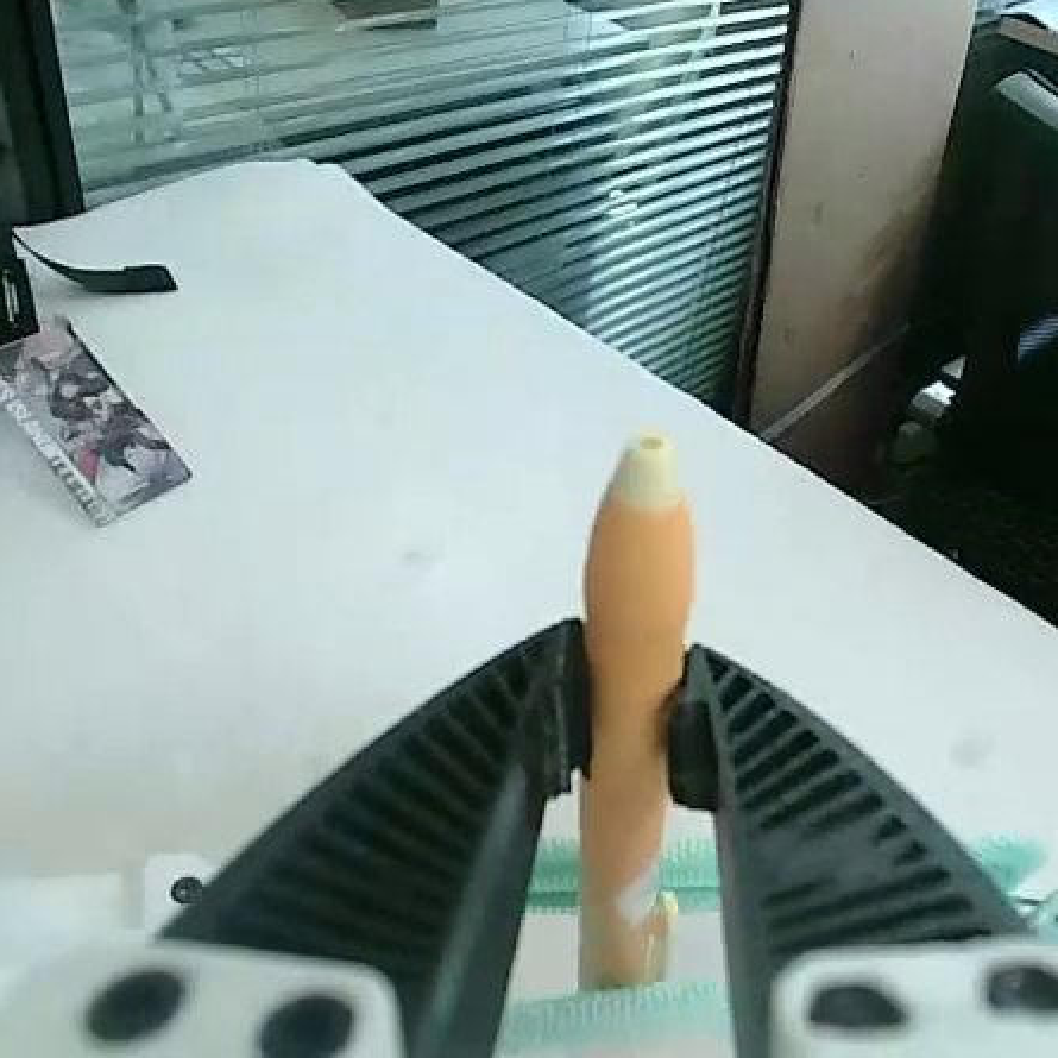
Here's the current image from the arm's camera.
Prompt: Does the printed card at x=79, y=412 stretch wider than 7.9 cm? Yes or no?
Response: No

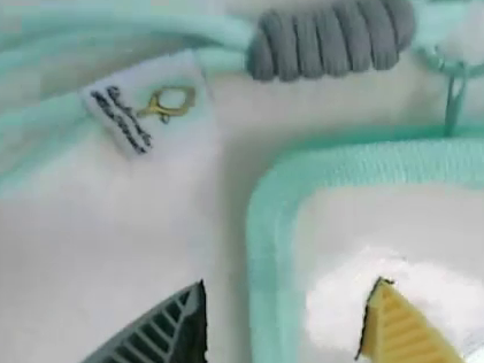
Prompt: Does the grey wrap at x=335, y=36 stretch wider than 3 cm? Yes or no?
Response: No

